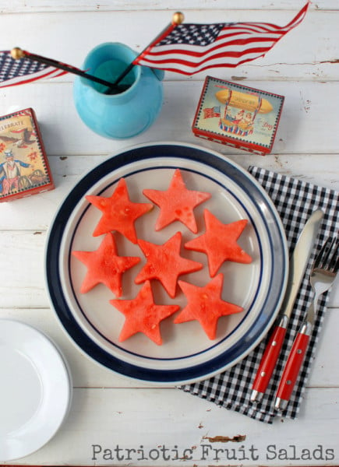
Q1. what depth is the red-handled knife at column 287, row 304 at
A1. 810 mm from the camera.

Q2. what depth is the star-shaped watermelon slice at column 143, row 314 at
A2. 800 mm from the camera.

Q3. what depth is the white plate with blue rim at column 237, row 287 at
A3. 818 mm from the camera.

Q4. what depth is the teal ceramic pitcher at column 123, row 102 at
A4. 748 mm from the camera.

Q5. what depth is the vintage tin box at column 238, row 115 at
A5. 828 mm from the camera.

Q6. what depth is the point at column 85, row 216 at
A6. 824 mm from the camera.

